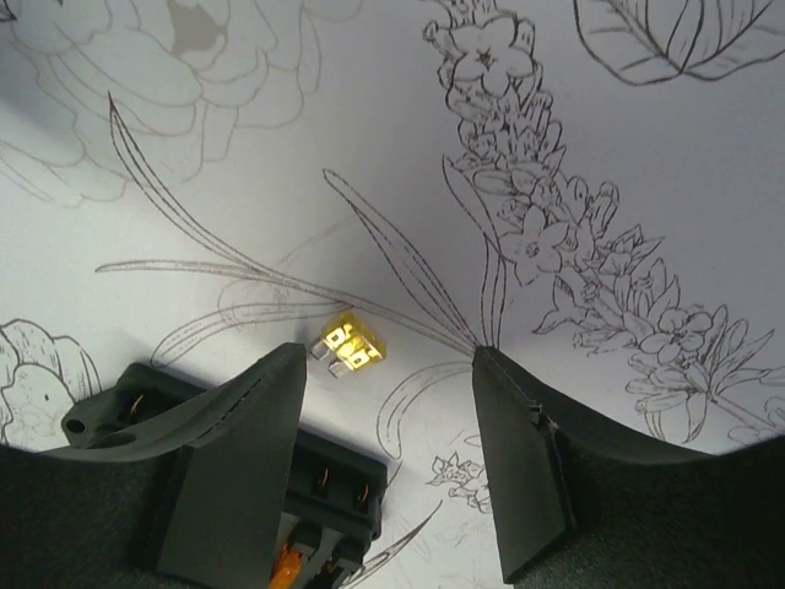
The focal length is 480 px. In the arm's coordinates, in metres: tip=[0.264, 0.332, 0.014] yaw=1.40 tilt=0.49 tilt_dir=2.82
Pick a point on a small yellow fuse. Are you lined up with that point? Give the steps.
Small yellow fuse: at (347, 342)
Going straight down, the gripper lands at: (377, 350)
Offset right in the picture ≈ -0.010 m
Offset up in the picture ≈ 0.002 m
Picture right, in the arm's axes = (cos(yaw), sin(yaw)) = (cos(1.40), sin(1.40)) = (0.170, 0.985)
Picture up, in the arm's axes = (-sin(yaw), cos(yaw)) = (-0.985, 0.170)
Move = offset right × picture right + offset up × picture up = -0.010 × (0.170, 0.985) + 0.002 × (-0.985, 0.170) = (-0.004, -0.010) m
New position = tip + move = (0.264, 0.332) + (-0.004, -0.010) = (0.260, 0.322) m
Distance to move = √((-0.004)² + (-0.010)²) = 0.011 m
Lined up (within 0.02 m)? 0.011 < 0.02, so yes
